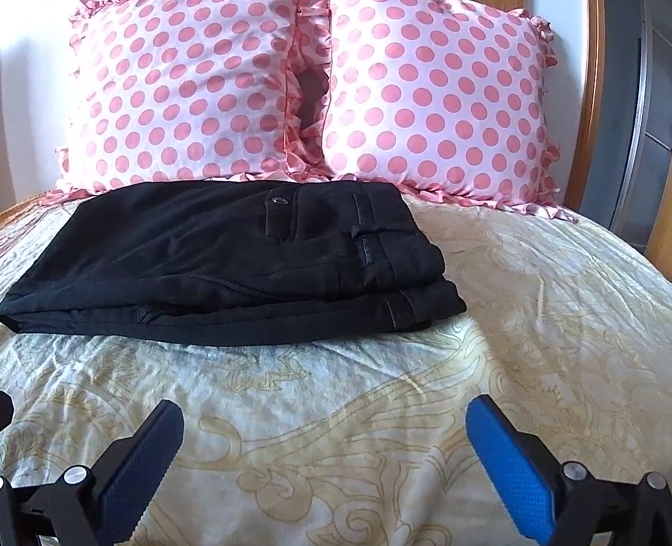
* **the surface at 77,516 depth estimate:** 1.6 inches.
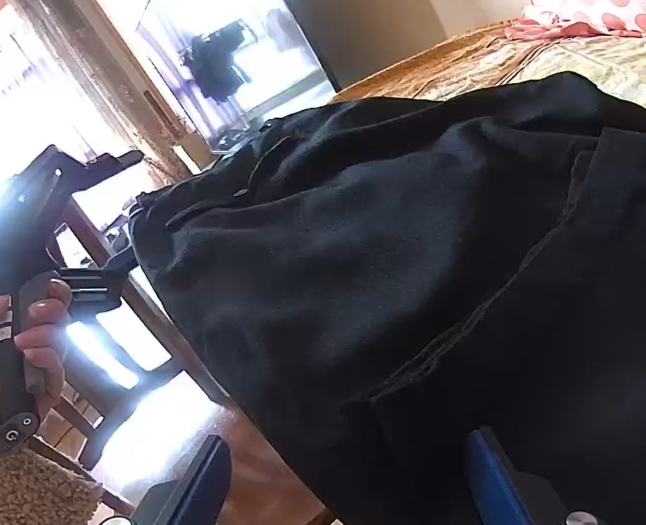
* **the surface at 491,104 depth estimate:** 9.3 inches.
